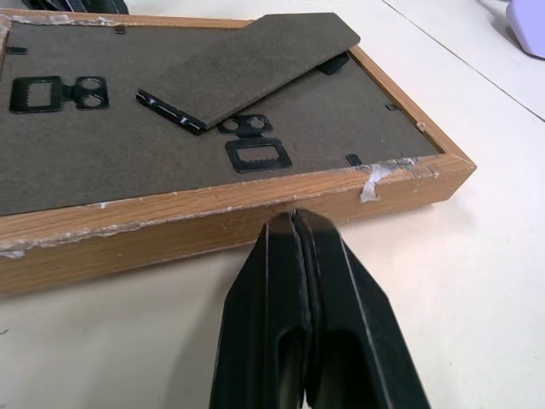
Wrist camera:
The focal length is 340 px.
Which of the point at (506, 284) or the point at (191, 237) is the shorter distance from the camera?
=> the point at (191, 237)
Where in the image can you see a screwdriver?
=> no screwdriver visible
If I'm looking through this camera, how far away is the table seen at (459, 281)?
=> 5.3 inches
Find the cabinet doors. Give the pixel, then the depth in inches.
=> not in frame
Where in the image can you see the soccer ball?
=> no soccer ball in view
